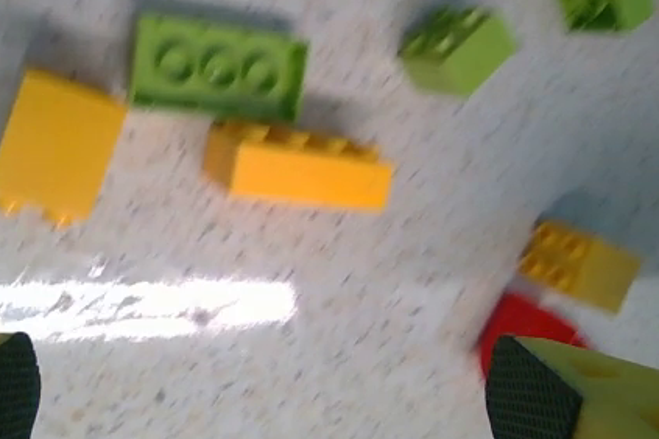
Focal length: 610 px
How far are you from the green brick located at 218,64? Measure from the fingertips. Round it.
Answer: 5 inches
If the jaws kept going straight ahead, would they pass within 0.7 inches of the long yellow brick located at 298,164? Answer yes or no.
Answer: No
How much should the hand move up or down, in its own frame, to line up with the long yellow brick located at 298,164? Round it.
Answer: 1 inch down
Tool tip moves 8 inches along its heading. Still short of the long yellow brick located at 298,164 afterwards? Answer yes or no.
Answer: No
